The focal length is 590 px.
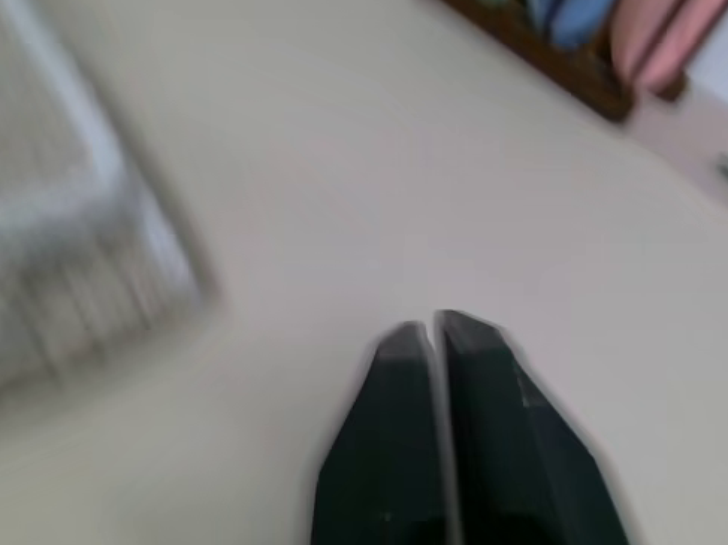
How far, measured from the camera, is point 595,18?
16.05 inches

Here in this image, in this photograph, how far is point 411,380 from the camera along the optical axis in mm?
73

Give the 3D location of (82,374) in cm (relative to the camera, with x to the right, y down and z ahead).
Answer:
(-7.2, 2.6, 15.0)

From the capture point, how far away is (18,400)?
0.465ft

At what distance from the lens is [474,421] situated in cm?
6.7

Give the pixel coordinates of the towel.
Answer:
(14, 268)

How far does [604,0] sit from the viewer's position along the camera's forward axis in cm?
40.1

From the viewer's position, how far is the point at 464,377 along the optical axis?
7.4cm

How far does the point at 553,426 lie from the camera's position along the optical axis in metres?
0.066

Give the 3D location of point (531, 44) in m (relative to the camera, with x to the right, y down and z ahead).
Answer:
(0.122, -0.167, 0.437)

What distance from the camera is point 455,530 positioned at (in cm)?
6.3
